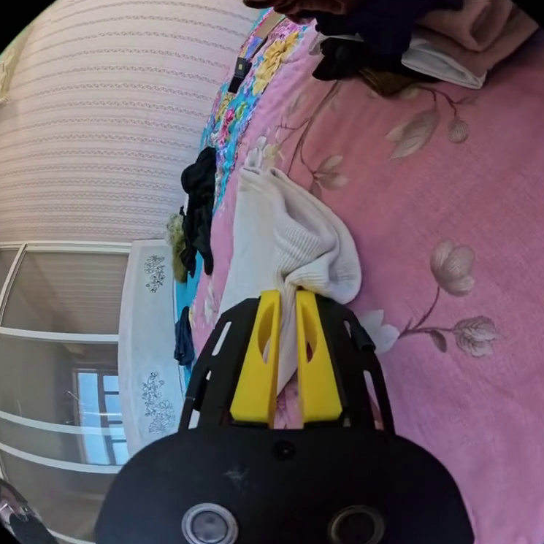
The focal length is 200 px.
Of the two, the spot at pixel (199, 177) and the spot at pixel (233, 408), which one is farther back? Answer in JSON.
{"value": "spot at pixel (199, 177)"}

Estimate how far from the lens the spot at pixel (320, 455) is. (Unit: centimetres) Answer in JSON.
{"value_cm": 3.8}

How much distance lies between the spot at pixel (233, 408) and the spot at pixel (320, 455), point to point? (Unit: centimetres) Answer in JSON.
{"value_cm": 3.2}

